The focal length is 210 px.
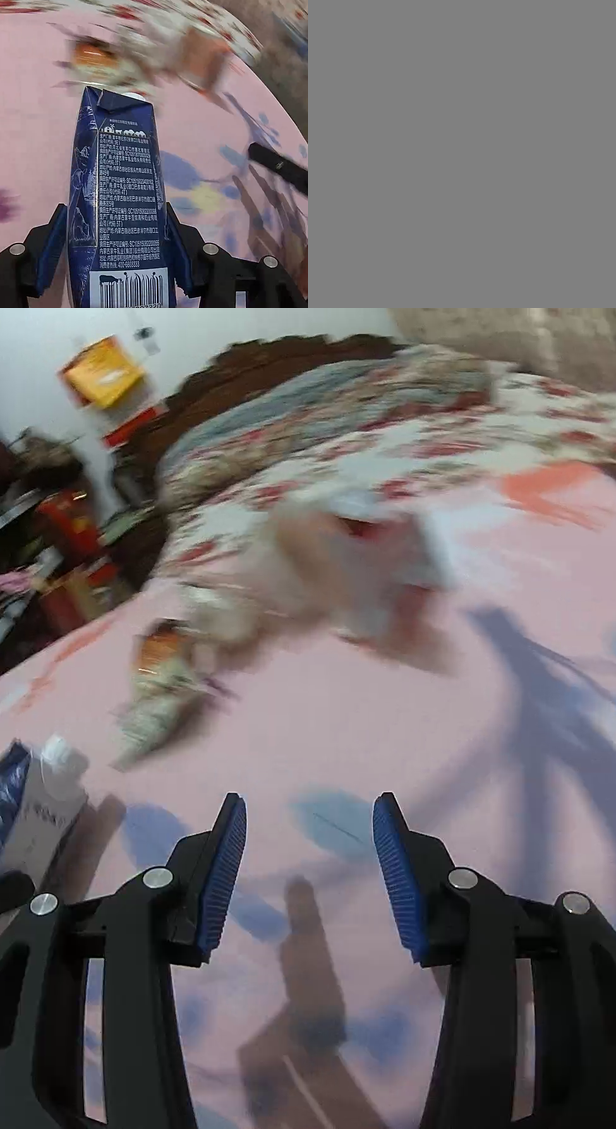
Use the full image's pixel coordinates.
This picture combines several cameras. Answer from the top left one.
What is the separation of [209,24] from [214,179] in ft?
3.09

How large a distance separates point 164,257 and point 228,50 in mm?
278

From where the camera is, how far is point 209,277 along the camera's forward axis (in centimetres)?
6.7

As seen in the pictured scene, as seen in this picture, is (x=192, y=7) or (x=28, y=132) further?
(x=192, y=7)

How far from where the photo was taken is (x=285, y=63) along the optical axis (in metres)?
0.58

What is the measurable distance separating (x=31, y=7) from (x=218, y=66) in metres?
0.55

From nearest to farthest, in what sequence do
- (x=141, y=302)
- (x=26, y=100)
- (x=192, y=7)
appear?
(x=141, y=302) → (x=26, y=100) → (x=192, y=7)

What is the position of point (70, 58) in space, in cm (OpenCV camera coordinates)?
(-10.2, -12.4, 23.6)

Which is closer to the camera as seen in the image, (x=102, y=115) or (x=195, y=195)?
(x=102, y=115)

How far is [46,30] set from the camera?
10.39 inches

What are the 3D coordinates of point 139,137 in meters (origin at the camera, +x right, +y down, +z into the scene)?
(-0.008, -0.009, 0.118)

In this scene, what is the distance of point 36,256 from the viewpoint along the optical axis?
0.06m

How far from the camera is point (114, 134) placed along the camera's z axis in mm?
111

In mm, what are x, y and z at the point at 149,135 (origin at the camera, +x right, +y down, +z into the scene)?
(-3, -11, 123)

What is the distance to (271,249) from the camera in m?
0.20

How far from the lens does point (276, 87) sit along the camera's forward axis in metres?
0.64

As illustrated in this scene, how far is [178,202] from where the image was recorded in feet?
0.60

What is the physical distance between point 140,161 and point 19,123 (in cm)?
12.2

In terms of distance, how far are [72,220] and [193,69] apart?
0.28 metres

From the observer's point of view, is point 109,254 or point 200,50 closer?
point 109,254

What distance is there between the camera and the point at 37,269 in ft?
0.20

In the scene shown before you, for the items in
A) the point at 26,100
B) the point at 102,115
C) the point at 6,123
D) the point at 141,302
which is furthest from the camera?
the point at 26,100

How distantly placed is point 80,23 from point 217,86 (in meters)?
0.27
